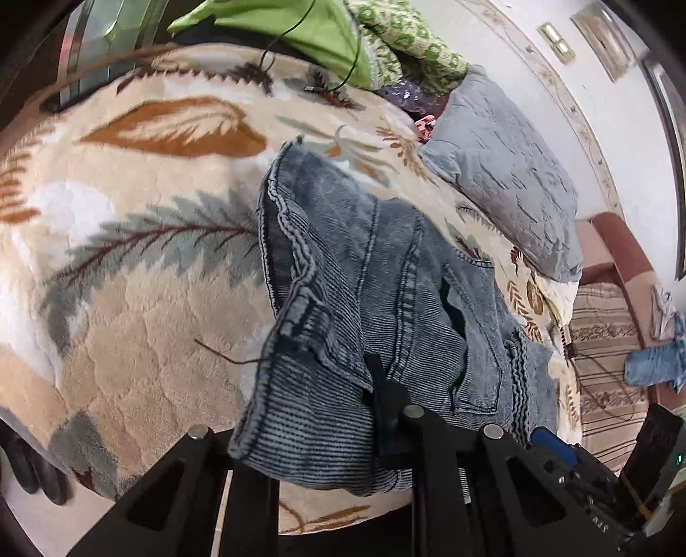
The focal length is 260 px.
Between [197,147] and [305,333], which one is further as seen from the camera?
[197,147]

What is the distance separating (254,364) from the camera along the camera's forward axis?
122mm

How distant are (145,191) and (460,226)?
42.4 cm

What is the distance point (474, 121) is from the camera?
0.435m

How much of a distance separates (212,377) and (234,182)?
0.415 feet

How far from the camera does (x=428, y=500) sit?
45 millimetres

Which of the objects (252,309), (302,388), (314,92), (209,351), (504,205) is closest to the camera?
(302,388)

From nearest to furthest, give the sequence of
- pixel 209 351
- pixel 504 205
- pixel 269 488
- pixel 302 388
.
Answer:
pixel 269 488
pixel 302 388
pixel 209 351
pixel 504 205

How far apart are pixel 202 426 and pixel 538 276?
844 millimetres

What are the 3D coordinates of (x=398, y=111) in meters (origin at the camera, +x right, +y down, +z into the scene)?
(0.125, -0.411, 0.476)

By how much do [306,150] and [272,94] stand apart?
0.752 ft

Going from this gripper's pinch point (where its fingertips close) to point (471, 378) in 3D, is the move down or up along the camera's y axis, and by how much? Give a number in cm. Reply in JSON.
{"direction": "down", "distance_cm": 2.6}

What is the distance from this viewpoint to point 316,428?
70 millimetres

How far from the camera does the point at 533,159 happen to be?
491 millimetres

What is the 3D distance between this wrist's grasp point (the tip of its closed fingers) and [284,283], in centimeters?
5.0

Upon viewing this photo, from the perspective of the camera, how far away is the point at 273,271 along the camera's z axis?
0.383 ft

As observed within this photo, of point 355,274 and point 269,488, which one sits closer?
point 269,488

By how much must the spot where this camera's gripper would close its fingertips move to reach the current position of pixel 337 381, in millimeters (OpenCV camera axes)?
(-1, -6, -46)

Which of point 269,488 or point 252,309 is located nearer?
point 269,488

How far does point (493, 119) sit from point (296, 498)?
744 mm

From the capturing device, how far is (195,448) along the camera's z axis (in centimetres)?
6.0

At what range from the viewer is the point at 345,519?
5.01 inches

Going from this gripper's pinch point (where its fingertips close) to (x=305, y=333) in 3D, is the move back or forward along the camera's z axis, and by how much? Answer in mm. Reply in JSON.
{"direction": "back", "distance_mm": 50}

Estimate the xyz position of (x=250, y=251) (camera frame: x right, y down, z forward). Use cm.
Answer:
(-5.3, -2.6, 14.5)

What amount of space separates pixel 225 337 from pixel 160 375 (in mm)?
38

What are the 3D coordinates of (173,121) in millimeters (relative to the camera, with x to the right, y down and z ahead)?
(-137, -142, 146)

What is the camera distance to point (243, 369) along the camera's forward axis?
0.118 meters
